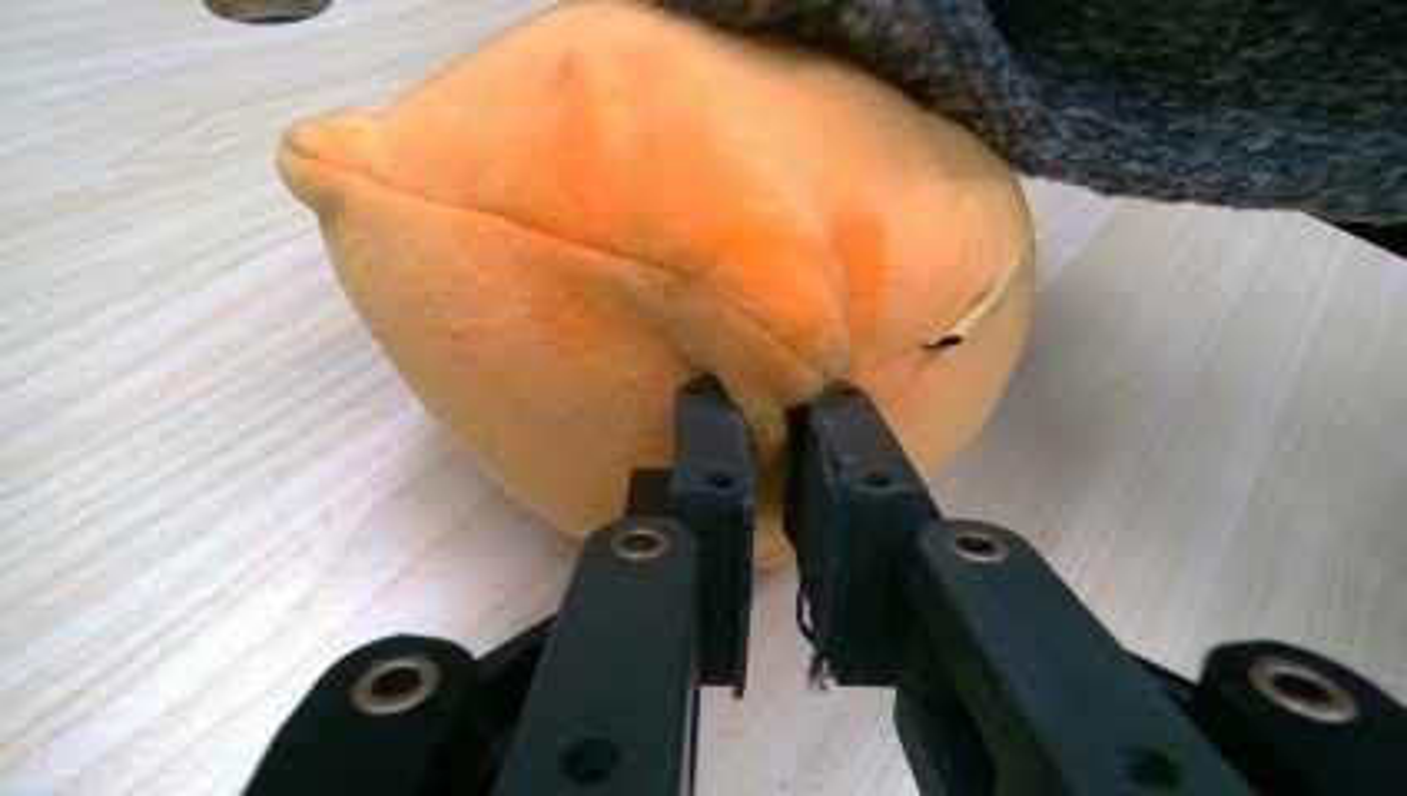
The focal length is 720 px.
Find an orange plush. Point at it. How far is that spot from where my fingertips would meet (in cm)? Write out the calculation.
Where the fingertips would meet: at (765, 446), depth ≈ 11.4 cm
Orange plush: at (652, 203), depth ≈ 10.3 cm
Ahead = object depth - fingertip depth = 10.3 - 11.4 = -1.1 cm
Right of the fingertips ≈ -1.7 cm
Down from the fingertips ≈ -3.5 cm
Total distance = sqrt(ahead^2 + right^2 + down^2) = sqrt((-1.1)^2 + (-1.7)^2 + (-3.5)^2) = 4.0 cm
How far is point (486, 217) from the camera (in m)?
0.099
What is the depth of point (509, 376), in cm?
10.5
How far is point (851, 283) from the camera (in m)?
0.097
